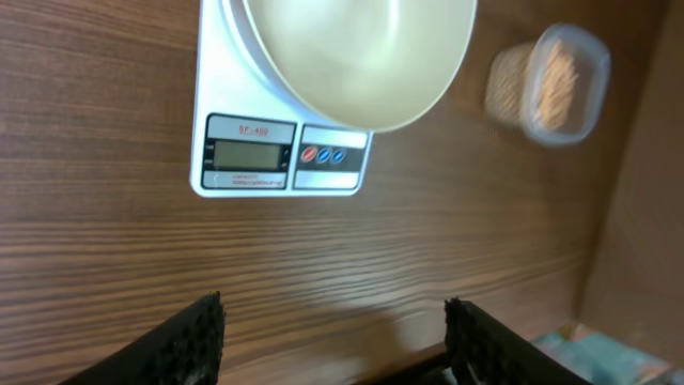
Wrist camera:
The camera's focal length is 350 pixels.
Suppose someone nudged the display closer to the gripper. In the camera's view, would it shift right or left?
right
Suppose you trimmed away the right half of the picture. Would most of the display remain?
yes
